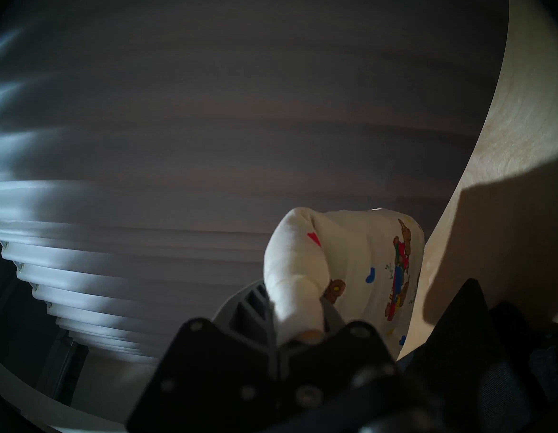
Could you check which is nearer to the camera, the spot at pixel x=85, y=250 or the spot at pixel x=233, y=35?
The spot at pixel x=233, y=35.

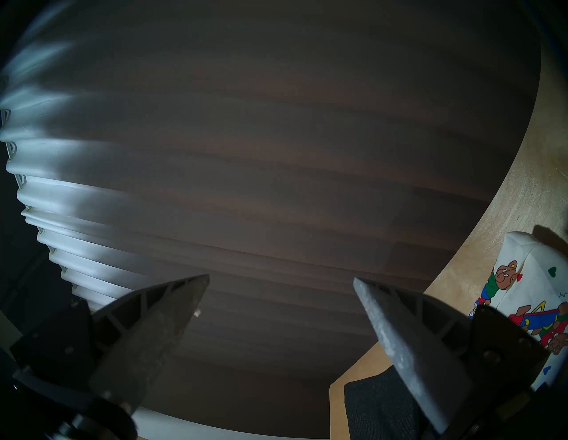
Could you check which is nearer to the camera, the spot at pixel x=101, y=103 or the spot at pixel x=244, y=69?
The spot at pixel x=244, y=69.

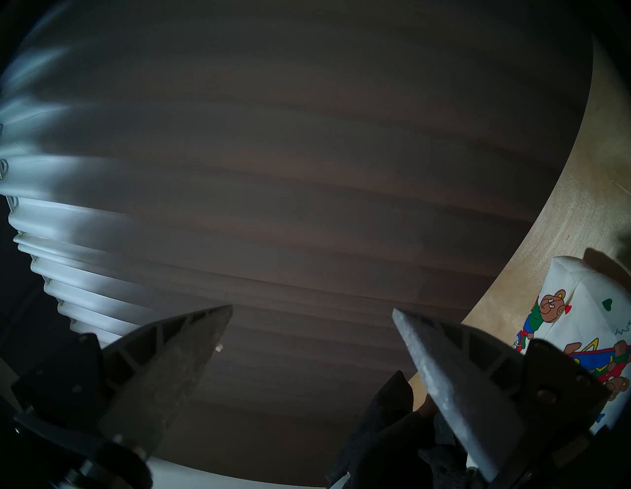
Could you check which is nearer to the camera, the spot at pixel x=502, y=362 or the spot at pixel x=275, y=191?
The spot at pixel x=502, y=362.

